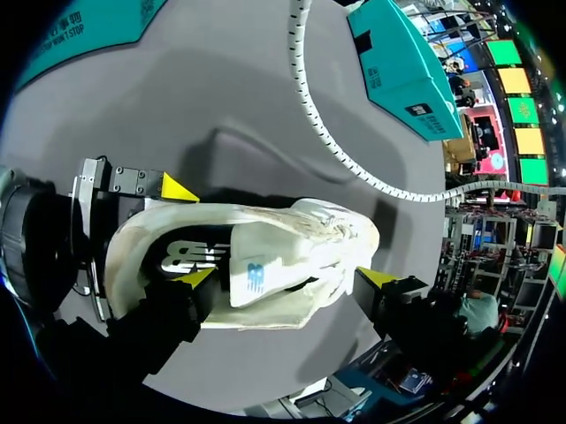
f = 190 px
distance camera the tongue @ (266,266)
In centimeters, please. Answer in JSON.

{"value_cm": 12.2}

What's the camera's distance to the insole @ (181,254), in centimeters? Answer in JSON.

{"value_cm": 13.0}

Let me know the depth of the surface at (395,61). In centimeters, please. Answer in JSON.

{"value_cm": 22.3}

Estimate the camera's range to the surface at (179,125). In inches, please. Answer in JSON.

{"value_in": 6.2}

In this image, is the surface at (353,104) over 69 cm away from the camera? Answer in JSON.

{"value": false}

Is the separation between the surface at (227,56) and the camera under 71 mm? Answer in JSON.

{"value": false}

